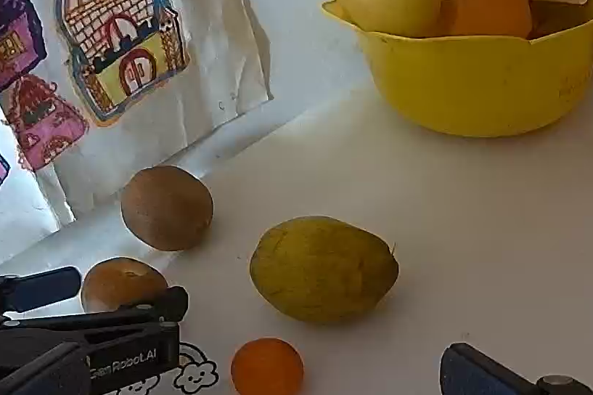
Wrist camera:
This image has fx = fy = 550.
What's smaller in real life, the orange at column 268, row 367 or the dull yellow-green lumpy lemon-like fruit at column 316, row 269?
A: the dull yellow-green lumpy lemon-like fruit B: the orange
B
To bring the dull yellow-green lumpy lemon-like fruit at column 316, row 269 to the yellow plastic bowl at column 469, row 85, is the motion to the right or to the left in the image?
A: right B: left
A
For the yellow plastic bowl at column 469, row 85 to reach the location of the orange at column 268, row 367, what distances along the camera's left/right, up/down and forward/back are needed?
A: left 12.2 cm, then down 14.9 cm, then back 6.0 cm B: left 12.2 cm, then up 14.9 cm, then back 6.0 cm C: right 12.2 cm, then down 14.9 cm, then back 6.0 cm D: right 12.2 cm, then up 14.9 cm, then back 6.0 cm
A
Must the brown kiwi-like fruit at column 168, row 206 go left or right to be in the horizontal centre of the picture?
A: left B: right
B
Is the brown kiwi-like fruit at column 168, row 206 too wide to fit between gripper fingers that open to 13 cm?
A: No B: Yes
A
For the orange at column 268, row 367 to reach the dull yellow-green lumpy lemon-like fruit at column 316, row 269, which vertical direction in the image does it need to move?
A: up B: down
A
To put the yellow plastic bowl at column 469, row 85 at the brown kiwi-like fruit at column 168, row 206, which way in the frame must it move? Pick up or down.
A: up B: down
B
